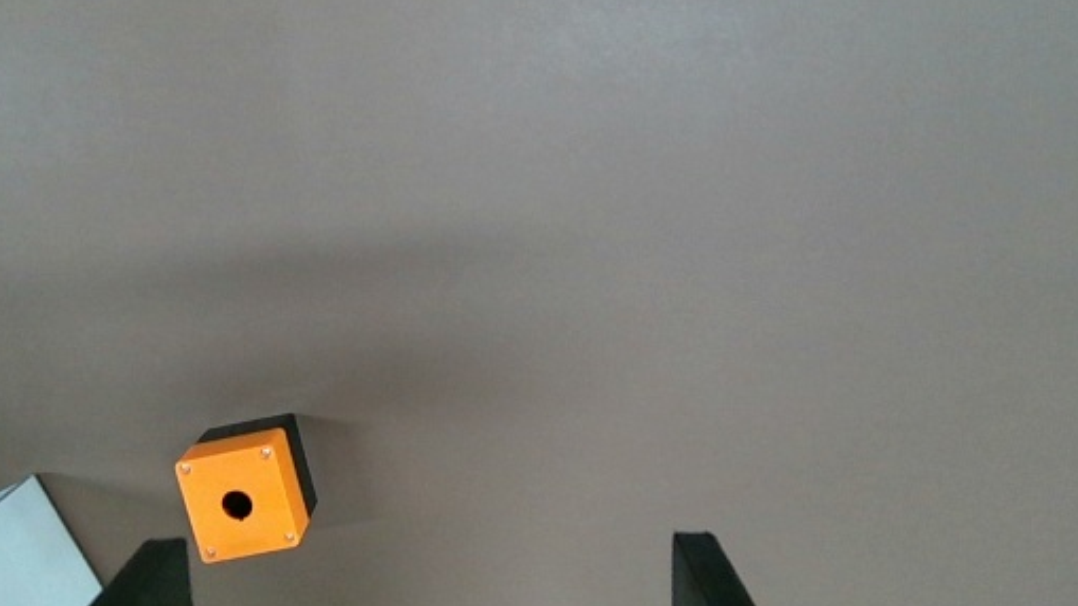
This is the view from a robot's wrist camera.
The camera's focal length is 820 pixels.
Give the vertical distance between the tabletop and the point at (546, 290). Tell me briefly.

Its height is 0.0 centimeters.

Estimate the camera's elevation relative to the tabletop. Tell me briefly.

It's 59.5 centimeters up.

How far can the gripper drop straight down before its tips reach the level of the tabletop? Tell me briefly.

I'd estimate 44.4 centimeters.

